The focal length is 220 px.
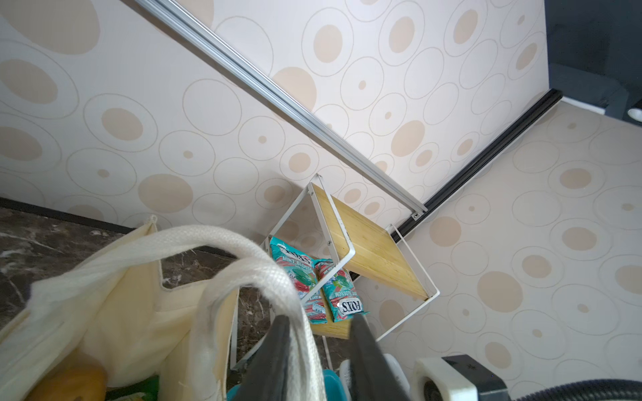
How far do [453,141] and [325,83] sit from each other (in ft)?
1.56

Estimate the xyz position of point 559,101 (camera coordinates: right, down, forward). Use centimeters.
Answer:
(75.3, -29.0, 69.6)

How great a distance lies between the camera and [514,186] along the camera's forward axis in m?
0.70

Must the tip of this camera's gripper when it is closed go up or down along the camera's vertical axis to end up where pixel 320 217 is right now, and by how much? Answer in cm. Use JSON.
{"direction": "up", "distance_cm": 2.4}

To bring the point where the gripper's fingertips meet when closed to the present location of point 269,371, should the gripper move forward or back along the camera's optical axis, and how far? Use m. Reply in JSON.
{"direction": "back", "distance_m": 0.029}

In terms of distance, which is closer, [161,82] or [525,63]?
[161,82]

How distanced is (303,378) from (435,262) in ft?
2.75

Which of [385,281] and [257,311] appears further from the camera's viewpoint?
[257,311]

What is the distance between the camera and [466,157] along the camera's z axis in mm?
775

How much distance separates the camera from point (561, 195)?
623mm

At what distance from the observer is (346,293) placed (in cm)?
55.0

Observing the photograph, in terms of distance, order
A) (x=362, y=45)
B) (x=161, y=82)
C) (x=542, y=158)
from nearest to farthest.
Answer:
(x=161, y=82) < (x=362, y=45) < (x=542, y=158)

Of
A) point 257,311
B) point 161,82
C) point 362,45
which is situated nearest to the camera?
point 161,82

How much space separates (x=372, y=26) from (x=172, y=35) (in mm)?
352

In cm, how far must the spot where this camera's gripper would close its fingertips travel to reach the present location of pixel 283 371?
2.3

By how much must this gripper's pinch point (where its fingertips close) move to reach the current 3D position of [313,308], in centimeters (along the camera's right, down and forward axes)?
(-0.7, 14.8, 35.2)

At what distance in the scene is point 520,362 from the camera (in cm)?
57.3

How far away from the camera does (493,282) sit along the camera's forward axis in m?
0.66

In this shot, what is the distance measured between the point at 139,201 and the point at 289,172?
343 mm

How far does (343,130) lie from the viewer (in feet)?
1.82

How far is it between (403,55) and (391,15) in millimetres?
82

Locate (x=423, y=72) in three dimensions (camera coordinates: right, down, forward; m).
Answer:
(0.248, -0.284, 0.526)

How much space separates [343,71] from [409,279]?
436mm

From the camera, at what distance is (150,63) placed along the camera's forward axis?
36.7 centimetres

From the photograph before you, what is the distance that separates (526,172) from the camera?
696mm

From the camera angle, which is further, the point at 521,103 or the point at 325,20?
the point at 521,103

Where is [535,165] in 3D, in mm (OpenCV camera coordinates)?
(667, -102, 685)
